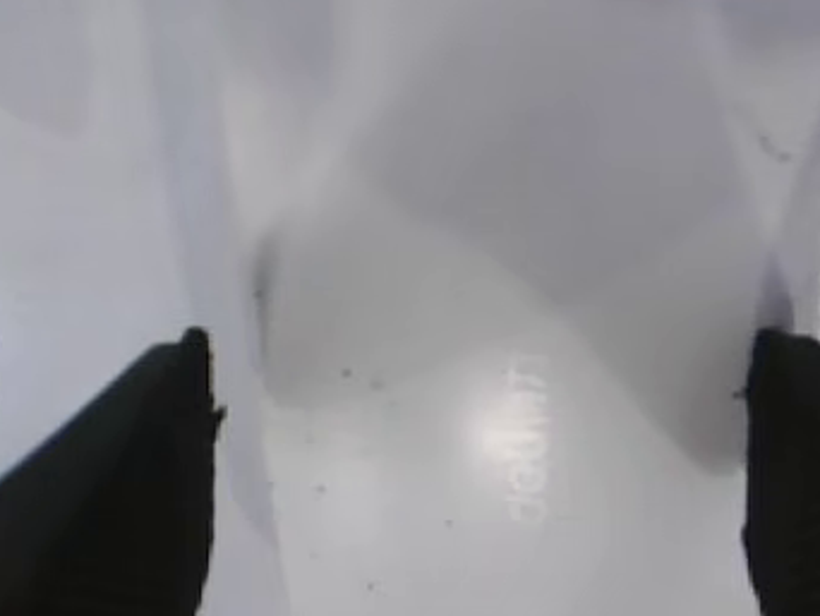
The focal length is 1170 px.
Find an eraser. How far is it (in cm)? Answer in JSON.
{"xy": [531, 240], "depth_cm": 12.4}
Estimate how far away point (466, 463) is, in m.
0.134
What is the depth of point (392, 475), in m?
0.136
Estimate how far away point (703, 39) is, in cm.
11.7
